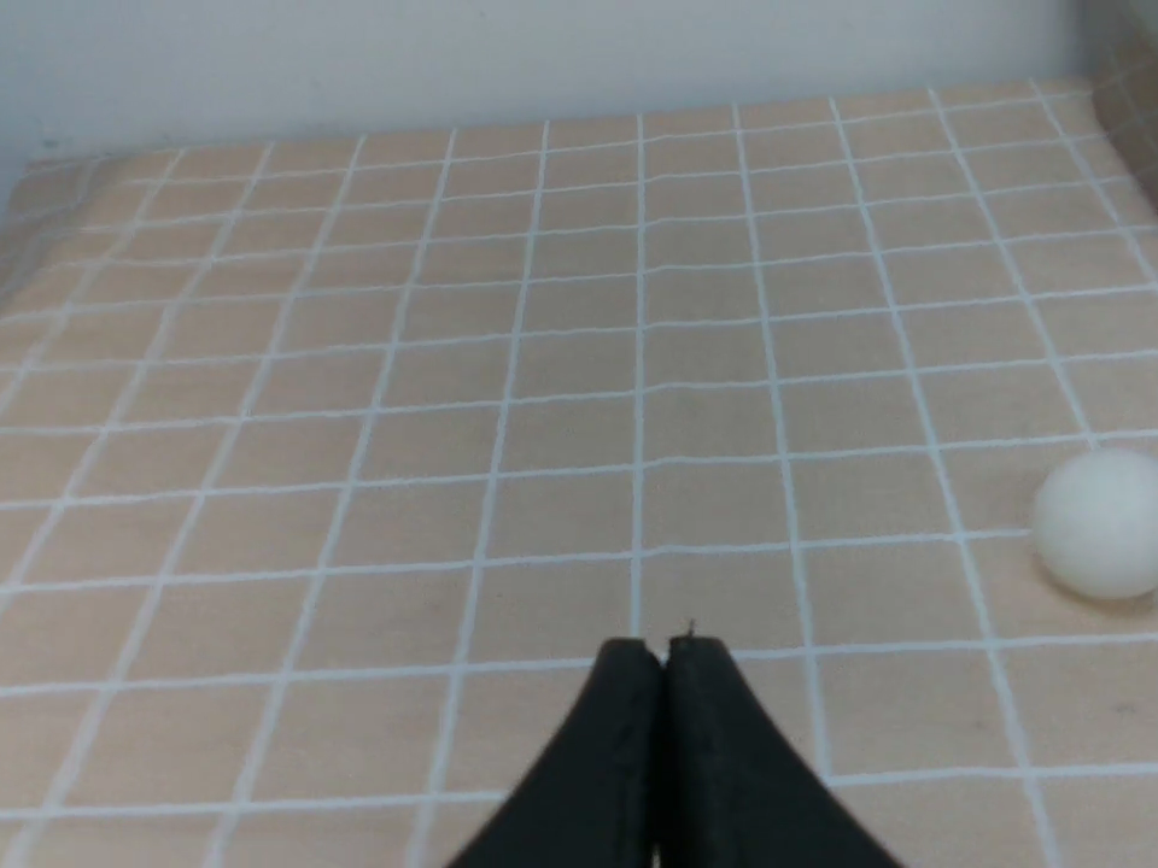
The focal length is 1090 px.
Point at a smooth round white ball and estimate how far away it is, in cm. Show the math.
Location: (1113, 522)
Edge pixels: (1113, 449), (1113, 598)
Size in the image = 598 - 449 = 149 px
Actual size ≈ 3.8 cm
Distance = focal length * actual size / size in the image = 1090 * 3.8 / 149 = 27.8 cm
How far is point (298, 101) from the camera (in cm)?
55.4
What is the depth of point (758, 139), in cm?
51.1
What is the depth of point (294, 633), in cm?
30.6
